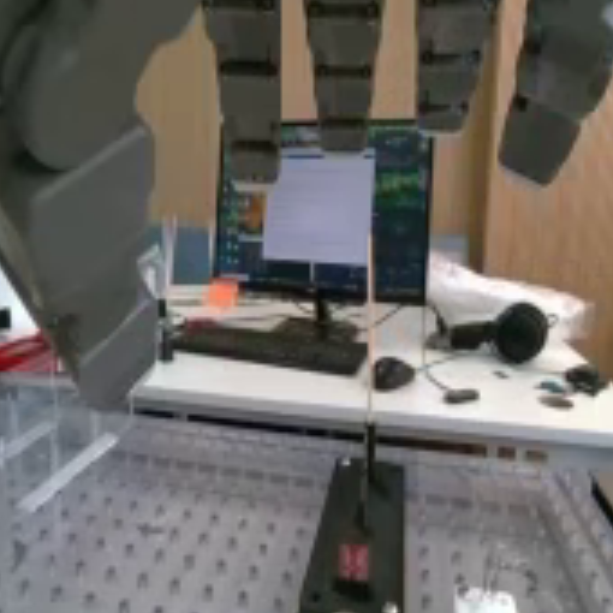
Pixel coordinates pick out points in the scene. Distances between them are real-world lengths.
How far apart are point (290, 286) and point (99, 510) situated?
826 millimetres

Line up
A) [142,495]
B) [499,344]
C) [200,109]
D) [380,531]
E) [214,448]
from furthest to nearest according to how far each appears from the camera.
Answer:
[200,109] > [499,344] > [214,448] > [142,495] > [380,531]

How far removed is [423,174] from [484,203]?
169.4 cm

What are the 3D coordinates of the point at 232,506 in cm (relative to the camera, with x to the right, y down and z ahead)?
(-6.3, 13.0, 42.5)

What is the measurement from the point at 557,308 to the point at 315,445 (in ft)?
2.81

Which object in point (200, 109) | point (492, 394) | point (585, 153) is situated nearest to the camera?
point (492, 394)

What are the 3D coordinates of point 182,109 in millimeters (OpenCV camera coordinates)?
(-772, -921, 3088)

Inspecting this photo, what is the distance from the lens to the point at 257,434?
0.55 metres

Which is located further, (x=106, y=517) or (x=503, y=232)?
(x=503, y=232)

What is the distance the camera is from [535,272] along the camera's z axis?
8.330ft

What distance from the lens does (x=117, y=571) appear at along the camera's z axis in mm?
349

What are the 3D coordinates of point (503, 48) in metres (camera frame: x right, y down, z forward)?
(0.999, -0.988, 2.488)

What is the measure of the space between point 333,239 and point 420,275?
21.3cm

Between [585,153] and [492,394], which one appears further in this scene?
[585,153]

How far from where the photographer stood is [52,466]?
17.16 inches

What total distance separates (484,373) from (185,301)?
92.0cm

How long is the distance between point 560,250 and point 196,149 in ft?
7.02

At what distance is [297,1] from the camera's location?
2.87 m

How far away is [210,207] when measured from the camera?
3112mm

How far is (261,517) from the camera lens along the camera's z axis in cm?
41.4

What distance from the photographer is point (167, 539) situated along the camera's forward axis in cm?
38.3

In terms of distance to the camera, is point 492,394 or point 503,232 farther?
point 503,232

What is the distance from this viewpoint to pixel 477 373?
100.2 centimetres
